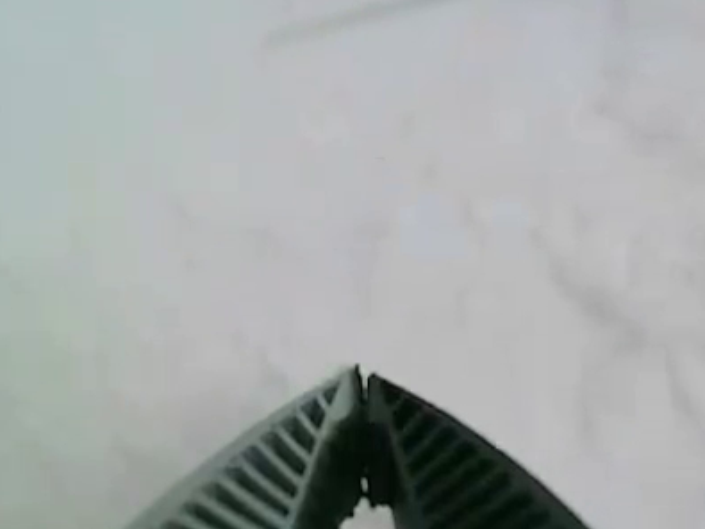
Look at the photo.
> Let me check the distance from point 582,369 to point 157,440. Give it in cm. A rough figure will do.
Approx. 10 cm.
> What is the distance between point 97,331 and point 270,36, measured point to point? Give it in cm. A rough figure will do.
Approx. 10 cm.
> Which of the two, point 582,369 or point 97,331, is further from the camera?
Point 97,331.
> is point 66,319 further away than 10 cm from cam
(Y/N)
Y.
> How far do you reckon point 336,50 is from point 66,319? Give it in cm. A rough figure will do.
Approx. 11 cm.
